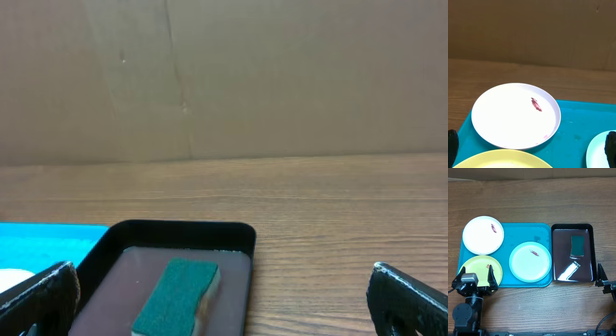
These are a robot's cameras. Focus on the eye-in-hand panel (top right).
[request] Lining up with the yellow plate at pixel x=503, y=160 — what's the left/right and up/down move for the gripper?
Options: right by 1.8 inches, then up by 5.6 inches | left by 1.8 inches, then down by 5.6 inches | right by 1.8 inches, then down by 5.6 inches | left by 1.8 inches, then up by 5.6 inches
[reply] left by 1.8 inches, then down by 5.6 inches
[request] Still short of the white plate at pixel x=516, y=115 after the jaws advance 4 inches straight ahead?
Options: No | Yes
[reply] Yes
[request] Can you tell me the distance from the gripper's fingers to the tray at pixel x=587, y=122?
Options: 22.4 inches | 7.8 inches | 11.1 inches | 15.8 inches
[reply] 11.1 inches
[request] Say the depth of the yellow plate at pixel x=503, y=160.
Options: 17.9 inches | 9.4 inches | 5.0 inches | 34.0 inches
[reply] 9.4 inches
